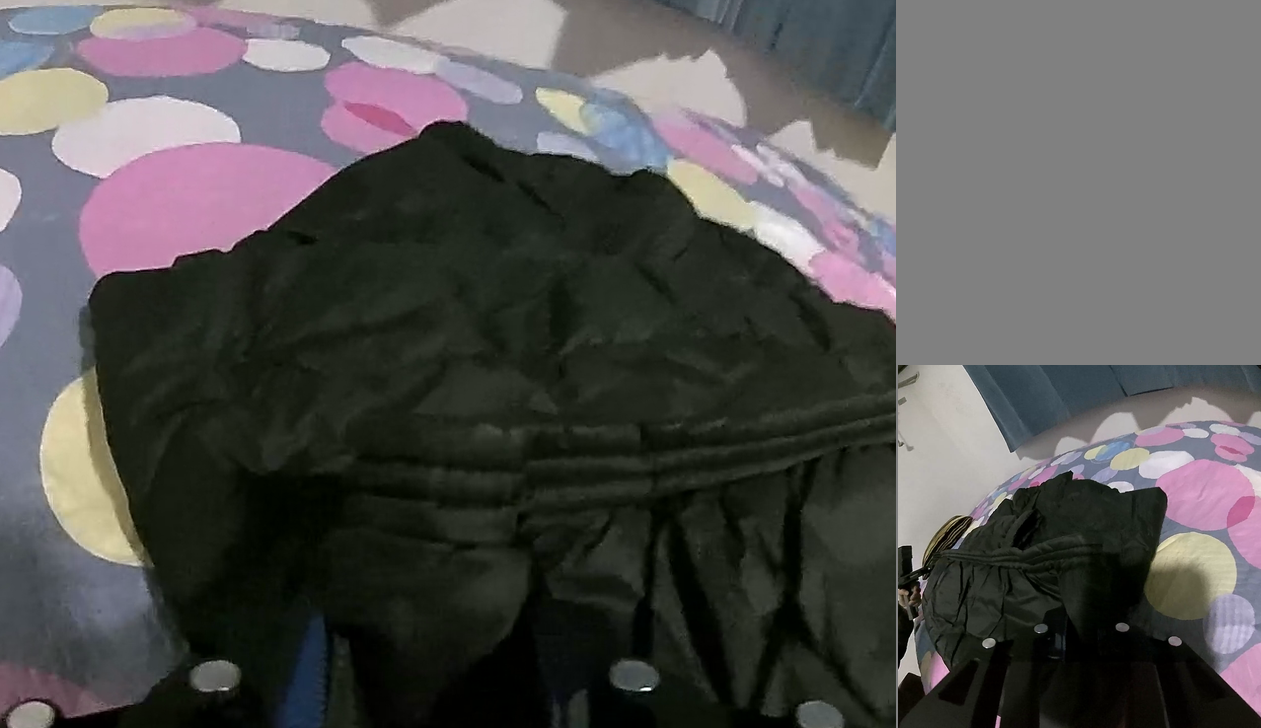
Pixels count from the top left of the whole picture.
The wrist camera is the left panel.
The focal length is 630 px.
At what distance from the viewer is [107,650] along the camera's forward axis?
0.434 feet

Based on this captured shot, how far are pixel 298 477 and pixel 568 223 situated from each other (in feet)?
0.78

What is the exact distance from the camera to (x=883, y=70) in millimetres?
800

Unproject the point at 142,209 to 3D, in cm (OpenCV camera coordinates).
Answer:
(-15.1, -7.9, 27.8)

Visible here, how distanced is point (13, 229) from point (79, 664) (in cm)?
21.2

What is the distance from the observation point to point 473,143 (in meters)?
0.35

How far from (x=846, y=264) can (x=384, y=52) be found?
0.54 metres

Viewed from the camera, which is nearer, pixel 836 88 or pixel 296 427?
pixel 296 427

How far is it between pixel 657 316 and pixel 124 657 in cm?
22.1

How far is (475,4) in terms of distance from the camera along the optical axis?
2.318ft

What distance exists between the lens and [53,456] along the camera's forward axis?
0.17 meters

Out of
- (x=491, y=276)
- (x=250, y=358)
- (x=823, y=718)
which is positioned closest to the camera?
(x=823, y=718)

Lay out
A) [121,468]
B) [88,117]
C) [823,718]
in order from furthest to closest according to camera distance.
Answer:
[88,117], [121,468], [823,718]

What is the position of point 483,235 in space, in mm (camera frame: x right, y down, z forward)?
(17, -62, 297)

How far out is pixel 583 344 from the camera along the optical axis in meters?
0.22

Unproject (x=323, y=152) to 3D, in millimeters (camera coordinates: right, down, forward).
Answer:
(-77, -133, 371)

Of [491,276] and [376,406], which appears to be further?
[491,276]

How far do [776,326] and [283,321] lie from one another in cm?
25.4

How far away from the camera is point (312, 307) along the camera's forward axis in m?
0.21

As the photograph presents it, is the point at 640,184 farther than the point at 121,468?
Yes

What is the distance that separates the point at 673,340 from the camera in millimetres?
232

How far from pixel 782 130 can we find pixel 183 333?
116.0 cm

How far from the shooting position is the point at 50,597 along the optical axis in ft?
0.45
